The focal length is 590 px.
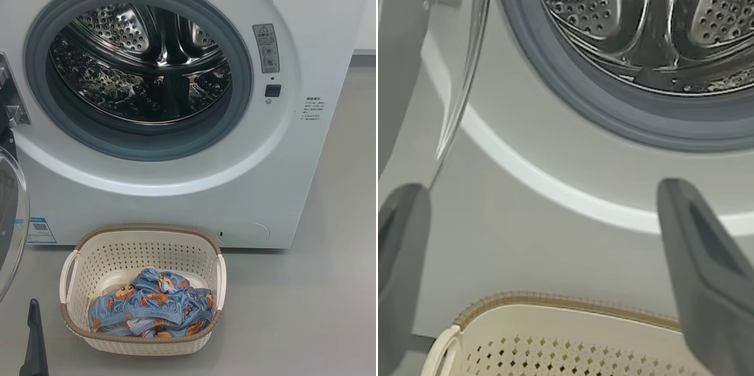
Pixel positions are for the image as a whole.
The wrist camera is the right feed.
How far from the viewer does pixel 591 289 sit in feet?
1.609

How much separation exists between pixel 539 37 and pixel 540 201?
13.0cm

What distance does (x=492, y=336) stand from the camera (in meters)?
0.487

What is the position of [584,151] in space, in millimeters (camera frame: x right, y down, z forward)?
(13, -26, 421)

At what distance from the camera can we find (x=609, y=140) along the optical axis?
1.366 ft

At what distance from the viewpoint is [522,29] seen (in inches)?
13.94

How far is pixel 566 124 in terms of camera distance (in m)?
0.405

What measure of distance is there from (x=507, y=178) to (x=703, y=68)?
0.167 meters

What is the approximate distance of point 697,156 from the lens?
43.4 cm

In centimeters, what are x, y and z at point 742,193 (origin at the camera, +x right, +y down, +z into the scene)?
(12.8, 0.3, 44.0)

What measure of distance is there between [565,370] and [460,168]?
205 millimetres

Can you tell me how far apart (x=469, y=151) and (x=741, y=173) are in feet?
0.642

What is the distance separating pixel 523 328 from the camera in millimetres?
498

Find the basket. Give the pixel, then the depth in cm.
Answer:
(533, 357), 51.6 cm

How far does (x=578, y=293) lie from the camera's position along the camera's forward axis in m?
0.492
